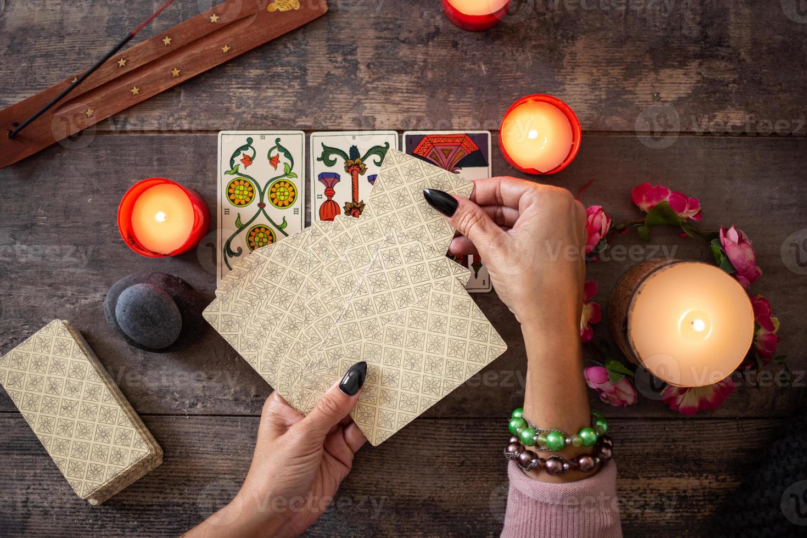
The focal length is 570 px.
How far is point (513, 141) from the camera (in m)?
0.432
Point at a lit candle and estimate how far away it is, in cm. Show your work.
Position in the image: (683, 321)
Opposite edges: (614, 293), (750, 346)
Apparent size = √((750 - 614)² + (346 - 293)²) = 146 px
Physical size ≈ 9.7 cm
Depth = focal length · physical size / apparent size = 570 · 9.7 / 146 = 37.9 cm
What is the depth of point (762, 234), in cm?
45.3
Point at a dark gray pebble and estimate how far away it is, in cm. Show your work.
Position in the image: (150, 307)
Opposite edges: (104, 302), (207, 323)
Apparent size = √((207 - 104)² + (323 - 302)²) = 105 px
Physical size ≈ 7.8 cm
Depth = focal length · physical size / apparent size = 570 · 7.8 / 105 = 42.3 cm
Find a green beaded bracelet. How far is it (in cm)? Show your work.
Position in the image: (554, 434)
Opposite edges: (510, 431), (607, 431)
Apparent size = 607 - 510 = 97 px
Physical size ≈ 6.3 cm
Depth = focal length · physical size / apparent size = 570 · 6.3 / 97 = 37.0 cm
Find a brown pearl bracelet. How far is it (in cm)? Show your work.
Position in the image: (558, 461)
Opposite edges: (504, 457), (612, 457)
Apparent size = 612 - 504 = 108 px
Physical size ≈ 7.1 cm
Depth = focal length · physical size / apparent size = 570 · 7.1 / 108 = 37.5 cm
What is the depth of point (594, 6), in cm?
45.9
